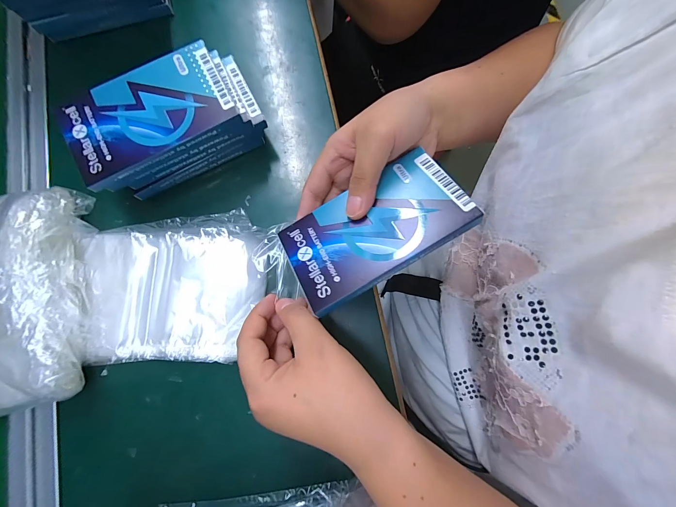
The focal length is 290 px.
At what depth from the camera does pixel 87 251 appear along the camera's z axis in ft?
0.939

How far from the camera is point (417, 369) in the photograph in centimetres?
33.1

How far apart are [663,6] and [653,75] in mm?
34

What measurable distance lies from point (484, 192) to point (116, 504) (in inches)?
15.69

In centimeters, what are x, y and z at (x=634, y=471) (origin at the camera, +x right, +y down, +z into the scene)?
(12.9, 9.5, 12.8)

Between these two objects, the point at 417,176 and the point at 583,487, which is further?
the point at 417,176

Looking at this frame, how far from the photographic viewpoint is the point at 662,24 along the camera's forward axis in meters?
0.145

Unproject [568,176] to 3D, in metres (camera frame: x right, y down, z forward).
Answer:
(0.136, -0.045, 0.173)

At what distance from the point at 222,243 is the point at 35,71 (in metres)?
0.294

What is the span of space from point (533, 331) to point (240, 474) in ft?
0.823

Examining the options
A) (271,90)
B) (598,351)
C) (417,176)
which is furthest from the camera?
(271,90)

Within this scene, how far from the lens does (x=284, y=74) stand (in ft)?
1.040

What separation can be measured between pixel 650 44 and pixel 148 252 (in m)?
0.369

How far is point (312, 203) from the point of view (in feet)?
0.799

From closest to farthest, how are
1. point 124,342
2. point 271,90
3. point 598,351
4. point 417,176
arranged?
1. point 598,351
2. point 417,176
3. point 124,342
4. point 271,90

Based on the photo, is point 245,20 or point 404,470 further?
point 245,20

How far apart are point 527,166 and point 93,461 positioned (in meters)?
0.414

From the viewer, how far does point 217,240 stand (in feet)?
0.903

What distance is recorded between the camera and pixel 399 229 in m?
0.209

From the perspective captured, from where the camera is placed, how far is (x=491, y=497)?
0.206 metres

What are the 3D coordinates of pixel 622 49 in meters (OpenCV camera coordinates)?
(0.155, -0.111, 0.160)

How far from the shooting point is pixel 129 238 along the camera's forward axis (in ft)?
0.898

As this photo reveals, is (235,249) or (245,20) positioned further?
(245,20)
